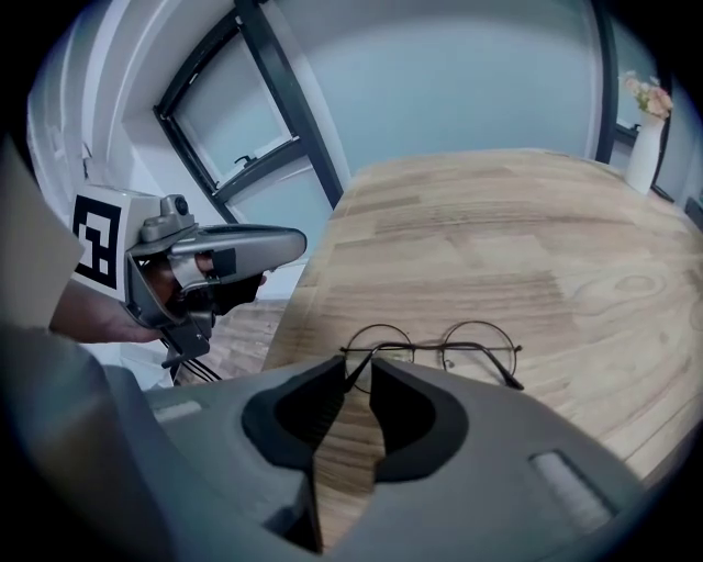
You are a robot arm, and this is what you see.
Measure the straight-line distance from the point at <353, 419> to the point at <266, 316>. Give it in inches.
59.2

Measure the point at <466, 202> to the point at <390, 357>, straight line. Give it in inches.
9.3

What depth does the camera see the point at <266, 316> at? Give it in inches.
53.3

